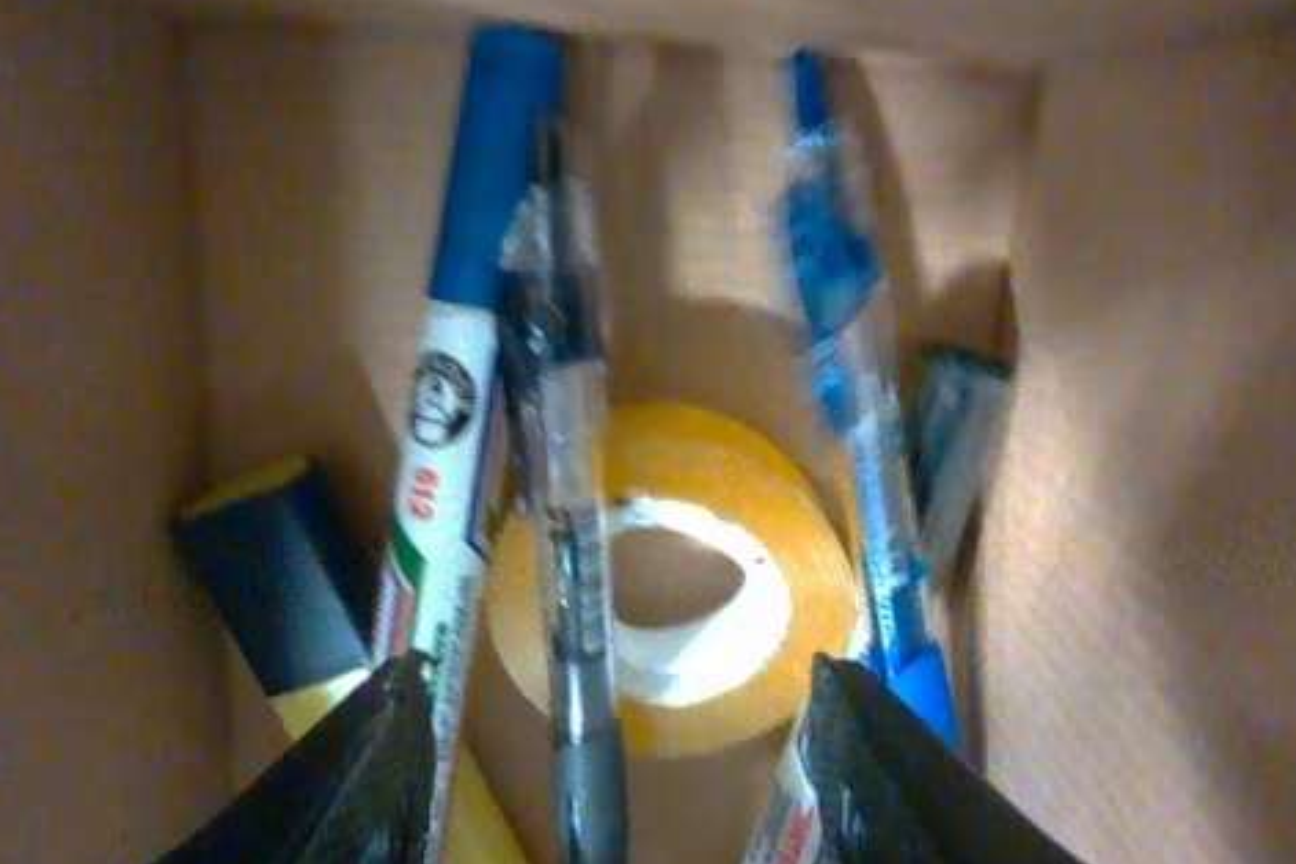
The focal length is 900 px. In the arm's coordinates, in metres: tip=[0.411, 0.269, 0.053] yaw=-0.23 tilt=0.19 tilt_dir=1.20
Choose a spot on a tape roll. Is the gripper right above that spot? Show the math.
Tape roll: pixel (700, 482)
Going straight down, the gripper lands at: (621, 558)
Offset right in the image ~ 0.012 m
Offset up in the image ~ 0.009 m
Image right, in the arm's axes = (cos(yaw), sin(yaw)) = (cos(-0.23), sin(-0.23)) = (0.974, -0.228)
Image up, in the arm's axes = (-sin(yaw), cos(yaw)) = (0.228, 0.974)
Move = offset right * image right + offset up * image up = 0.012 * (0.974, -0.228) + 0.009 * (0.228, 0.974) = (0.014, 0.006) m
New position = tip + move = (0.411, 0.269) + (0.014, 0.006) = (0.425, 0.275) m
Distance to move = sqrt(0.014**2 + 0.006**2) = 0.015 m
Lined up (within 0.02 m)? 0.015 < 0.02, so yes
